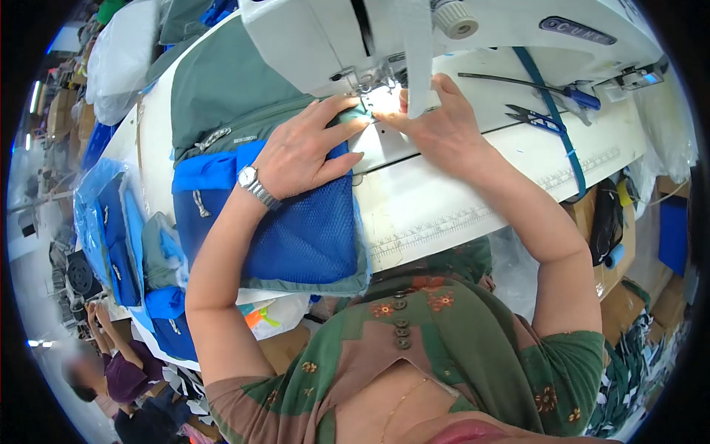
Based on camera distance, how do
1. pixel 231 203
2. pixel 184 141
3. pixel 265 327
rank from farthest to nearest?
pixel 265 327, pixel 184 141, pixel 231 203

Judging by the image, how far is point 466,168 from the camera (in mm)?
214

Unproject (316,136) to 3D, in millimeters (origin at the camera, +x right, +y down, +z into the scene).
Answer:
(-42, -83, 219)

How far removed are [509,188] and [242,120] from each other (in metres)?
0.352

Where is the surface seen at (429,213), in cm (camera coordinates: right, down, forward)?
(8.7, -0.6, 26.7)

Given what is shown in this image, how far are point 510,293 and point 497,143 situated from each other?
466 millimetres

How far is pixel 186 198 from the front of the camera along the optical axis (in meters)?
0.276

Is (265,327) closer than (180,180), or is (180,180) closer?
(180,180)

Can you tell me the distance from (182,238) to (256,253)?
5.81 inches

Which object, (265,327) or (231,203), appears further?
(265,327)

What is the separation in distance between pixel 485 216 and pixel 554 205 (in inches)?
3.78

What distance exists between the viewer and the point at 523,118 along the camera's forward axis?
0.726 ft

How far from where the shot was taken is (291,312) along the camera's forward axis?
22.22 inches

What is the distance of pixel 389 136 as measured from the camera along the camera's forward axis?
0.849 feet

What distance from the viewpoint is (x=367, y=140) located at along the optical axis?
10.39 inches

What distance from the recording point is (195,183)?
0.271 meters

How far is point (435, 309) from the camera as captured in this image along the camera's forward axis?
219mm

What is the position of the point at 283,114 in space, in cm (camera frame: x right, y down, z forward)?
(-9.8, -13.9, 27.2)

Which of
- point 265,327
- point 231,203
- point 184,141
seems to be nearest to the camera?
point 231,203

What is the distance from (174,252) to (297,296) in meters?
0.325

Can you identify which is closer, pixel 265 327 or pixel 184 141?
pixel 184 141

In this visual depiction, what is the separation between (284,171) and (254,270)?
151 mm

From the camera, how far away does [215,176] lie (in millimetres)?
266
